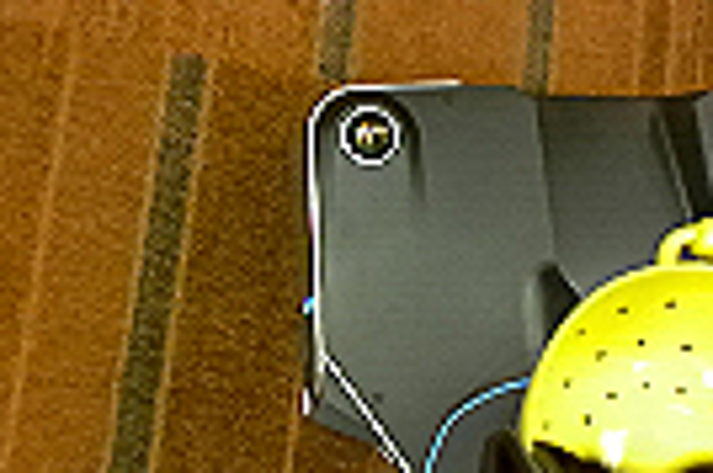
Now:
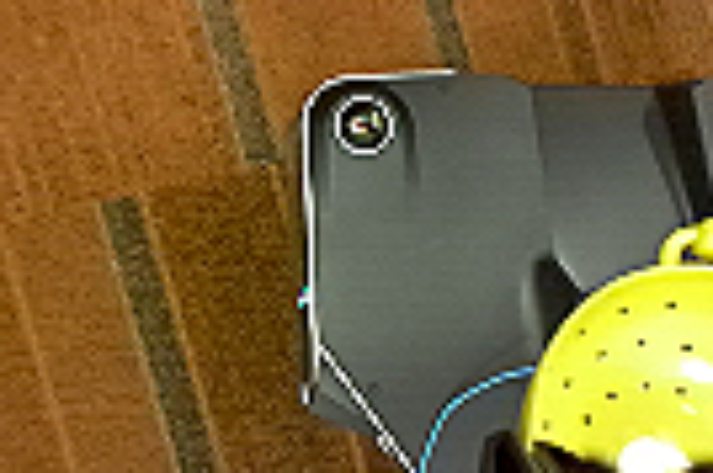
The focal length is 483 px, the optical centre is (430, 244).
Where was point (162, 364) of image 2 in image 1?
[160, 215]
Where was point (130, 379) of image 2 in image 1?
[124, 217]
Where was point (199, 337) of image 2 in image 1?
[204, 206]
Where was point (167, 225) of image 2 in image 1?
[222, 95]
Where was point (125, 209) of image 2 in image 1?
[191, 65]
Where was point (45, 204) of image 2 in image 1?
[124, 31]
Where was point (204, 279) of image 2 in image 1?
[233, 156]
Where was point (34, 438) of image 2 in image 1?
[13, 232]
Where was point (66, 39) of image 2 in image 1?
out of view
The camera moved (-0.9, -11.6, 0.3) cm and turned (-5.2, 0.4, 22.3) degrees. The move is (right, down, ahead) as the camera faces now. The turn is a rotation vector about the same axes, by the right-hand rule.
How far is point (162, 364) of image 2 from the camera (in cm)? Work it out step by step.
In image 1: (160, 215)
Lens distortion: small
Corrected for the turn = (160, 215) rotated by (5.2, -0.4, -22.3) degrees = (157, 278)
Shift in y = 278 − 364 = -86 px
Pixels from centre = 278 − 244 = 34 px
Depth = (focal length × move down − pixels from centre × move ahead) / shift = (483 × (-11.6) − 34 × 0.3) / (-86) = (-5602.8 − 10.2) / (-86) = -5613 / (-86) = 65.3 cm
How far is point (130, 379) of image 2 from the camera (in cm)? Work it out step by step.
In image 1: (124, 217)
Lens distortion: small
Corrected for the turn = (124, 217) rotated by (5.2, -0.4, -22.3) degrees = (124, 293)
Shift in y = 293 − 379 = -86 px
Pixels from centre = 293 − 244 = 49 px
Depth = (focal length × move down − pixels from centre × move ahead) / shift = (483 × (-11.6) − 49 × 0.3) / (-86) = (-5602.8 − 14.7) / (-86) = -5617.5 / (-86) = 65.3 cm
